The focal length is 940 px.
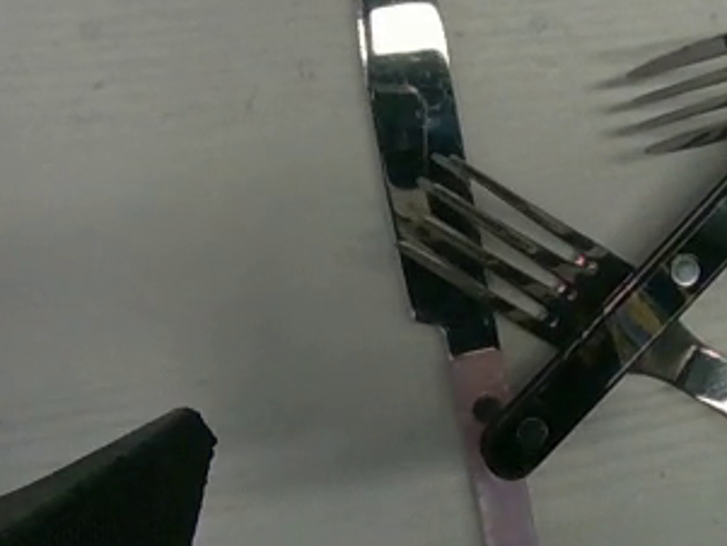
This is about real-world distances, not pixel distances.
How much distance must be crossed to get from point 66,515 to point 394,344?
0.10m

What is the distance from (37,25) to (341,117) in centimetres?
6.0

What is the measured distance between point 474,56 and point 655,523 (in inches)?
4.44

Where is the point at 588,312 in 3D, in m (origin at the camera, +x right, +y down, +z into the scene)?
(0.049, 0.009, 0.201)

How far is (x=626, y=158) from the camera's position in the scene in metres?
0.20

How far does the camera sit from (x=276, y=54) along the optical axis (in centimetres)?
19.7

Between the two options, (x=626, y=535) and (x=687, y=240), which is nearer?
(x=687, y=240)

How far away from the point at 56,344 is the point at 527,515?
0.11m

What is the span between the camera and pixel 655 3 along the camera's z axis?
7.64 inches

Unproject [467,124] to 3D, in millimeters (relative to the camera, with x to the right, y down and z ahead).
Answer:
(22, -31, 198)

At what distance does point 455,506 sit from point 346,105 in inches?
3.55

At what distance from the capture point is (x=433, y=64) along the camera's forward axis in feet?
0.64

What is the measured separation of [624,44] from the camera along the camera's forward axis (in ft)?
0.64

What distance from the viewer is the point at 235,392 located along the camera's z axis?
0.21 meters

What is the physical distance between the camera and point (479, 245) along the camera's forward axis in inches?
7.89

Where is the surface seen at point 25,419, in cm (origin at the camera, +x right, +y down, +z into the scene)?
(-6.8, 3.0, 20.7)

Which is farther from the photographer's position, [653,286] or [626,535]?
[626,535]

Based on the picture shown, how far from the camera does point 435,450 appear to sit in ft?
0.68

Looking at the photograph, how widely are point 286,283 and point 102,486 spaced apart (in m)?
0.09

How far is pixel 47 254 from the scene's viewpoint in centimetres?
20.3

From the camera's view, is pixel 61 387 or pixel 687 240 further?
pixel 61 387
